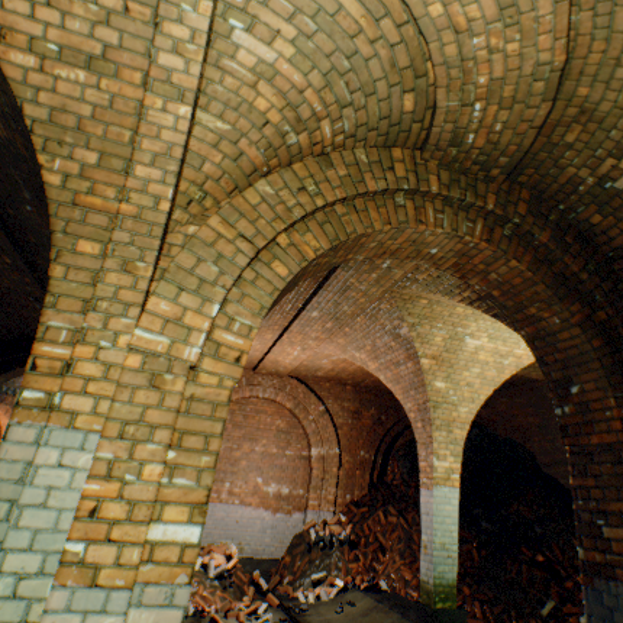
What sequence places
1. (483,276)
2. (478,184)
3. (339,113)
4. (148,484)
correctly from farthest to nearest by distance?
(483,276) → (478,184) → (339,113) → (148,484)

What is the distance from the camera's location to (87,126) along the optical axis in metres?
2.95

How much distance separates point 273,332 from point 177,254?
6431 mm

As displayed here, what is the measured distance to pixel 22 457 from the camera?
281 centimetres

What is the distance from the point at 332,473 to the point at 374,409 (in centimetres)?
207

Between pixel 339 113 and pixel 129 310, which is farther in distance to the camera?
pixel 339 113

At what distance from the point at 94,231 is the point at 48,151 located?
552 mm

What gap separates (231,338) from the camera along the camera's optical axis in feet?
10.3

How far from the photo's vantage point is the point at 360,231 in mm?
3666

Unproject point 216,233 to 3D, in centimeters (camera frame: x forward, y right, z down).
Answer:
(316, -62, -54)

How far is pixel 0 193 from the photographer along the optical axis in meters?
5.61

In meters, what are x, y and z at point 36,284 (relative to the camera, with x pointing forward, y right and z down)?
(8.28, -4.52, -0.52)

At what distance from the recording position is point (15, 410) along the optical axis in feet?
9.37

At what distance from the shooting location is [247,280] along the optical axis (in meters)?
3.28

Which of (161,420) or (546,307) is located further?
(546,307)

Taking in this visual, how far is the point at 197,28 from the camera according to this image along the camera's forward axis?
253cm

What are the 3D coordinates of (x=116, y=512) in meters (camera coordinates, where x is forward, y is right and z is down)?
(2.62, -0.97, 0.99)

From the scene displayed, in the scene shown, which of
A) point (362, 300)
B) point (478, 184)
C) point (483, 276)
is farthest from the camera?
point (362, 300)

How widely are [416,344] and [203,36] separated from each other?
5970 millimetres

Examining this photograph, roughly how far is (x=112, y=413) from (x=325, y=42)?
8.41 ft

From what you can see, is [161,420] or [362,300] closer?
[161,420]

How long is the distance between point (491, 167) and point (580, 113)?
812 millimetres

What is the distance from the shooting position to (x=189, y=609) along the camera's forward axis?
866cm
